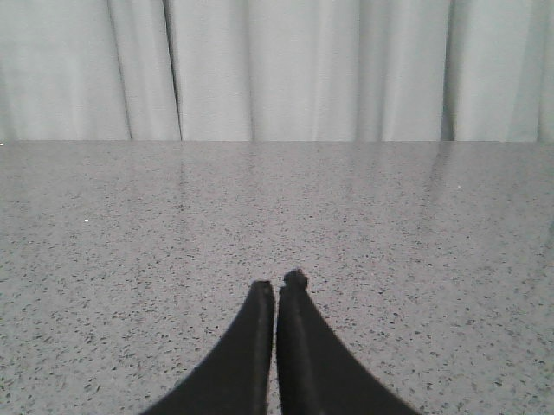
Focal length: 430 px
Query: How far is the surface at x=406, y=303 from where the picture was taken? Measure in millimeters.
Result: roughly 279mm
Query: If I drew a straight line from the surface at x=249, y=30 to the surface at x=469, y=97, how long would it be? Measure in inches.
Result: roughly 13.5in
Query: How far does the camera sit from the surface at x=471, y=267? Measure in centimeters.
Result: roughly 32.2cm
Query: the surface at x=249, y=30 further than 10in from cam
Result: yes
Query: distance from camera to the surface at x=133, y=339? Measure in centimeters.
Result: roughly 24.4cm
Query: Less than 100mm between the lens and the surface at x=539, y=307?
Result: no
